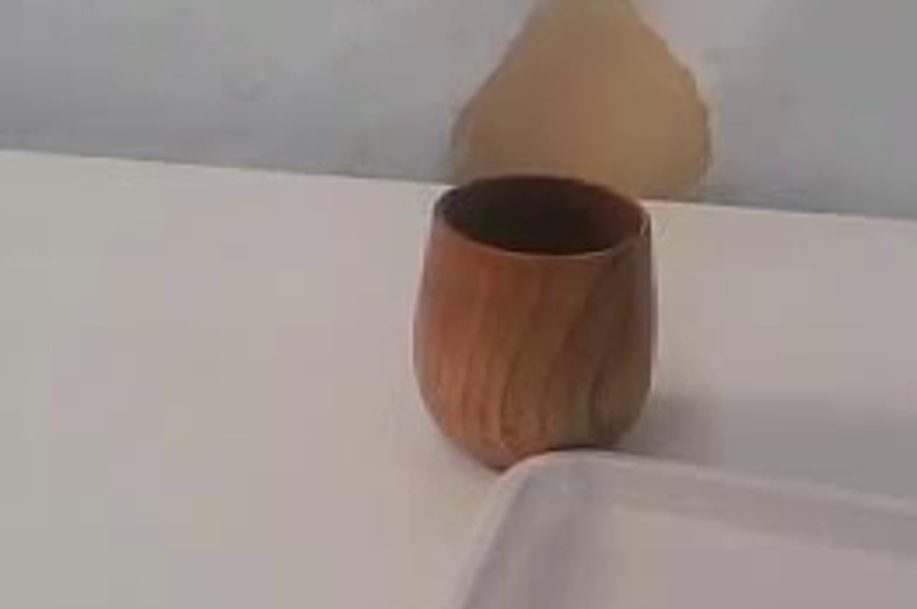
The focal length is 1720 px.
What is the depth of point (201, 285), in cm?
64.1
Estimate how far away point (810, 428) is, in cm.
56.7
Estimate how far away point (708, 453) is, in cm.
54.9
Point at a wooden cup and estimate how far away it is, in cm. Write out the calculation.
Position in the image: (537, 302)
Endpoints: (533, 176), (533, 453)
Size in the image = 453 - 176 = 277 px
Real size: about 8.6 cm
Distance from the camera = focal length * real size / size in the image = 1720 * 8.6 / 277 = 53.4 cm
